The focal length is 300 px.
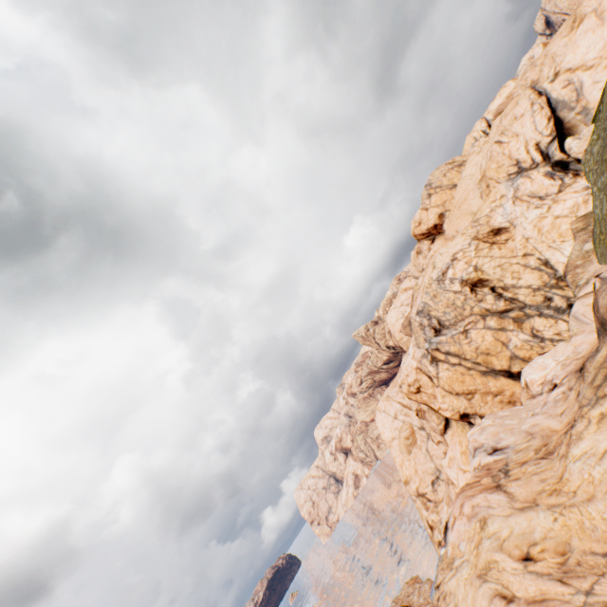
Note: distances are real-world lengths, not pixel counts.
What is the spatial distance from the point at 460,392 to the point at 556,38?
35.4 metres

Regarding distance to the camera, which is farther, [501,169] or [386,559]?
[386,559]

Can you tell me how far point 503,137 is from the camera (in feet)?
105

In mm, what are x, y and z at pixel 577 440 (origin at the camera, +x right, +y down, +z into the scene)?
(11424, 5722, 12672)

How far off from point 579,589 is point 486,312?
2403 centimetres

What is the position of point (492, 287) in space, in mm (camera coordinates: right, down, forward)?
(18684, -1545, 29969)

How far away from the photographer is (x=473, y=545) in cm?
1223

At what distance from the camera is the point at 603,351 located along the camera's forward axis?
43.8 ft

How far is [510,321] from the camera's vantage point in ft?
93.7

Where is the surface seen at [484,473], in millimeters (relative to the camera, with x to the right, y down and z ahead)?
(9306, 8769, 15633)

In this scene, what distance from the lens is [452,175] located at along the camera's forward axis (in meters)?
51.0

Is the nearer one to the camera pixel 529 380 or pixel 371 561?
pixel 529 380

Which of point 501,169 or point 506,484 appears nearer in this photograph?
point 506,484

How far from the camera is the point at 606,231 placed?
1977 cm

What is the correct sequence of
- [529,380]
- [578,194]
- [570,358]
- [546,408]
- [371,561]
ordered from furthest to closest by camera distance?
[371,561] → [578,194] → [529,380] → [570,358] → [546,408]

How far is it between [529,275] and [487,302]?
4.39 m

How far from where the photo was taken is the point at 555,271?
2778cm

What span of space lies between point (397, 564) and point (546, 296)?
6134cm

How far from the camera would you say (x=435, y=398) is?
36625 millimetres

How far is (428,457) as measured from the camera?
173 ft

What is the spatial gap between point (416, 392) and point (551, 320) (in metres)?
17.4

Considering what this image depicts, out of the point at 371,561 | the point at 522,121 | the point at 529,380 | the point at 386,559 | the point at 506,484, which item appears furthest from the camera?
the point at 371,561

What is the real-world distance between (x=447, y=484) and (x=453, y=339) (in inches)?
899
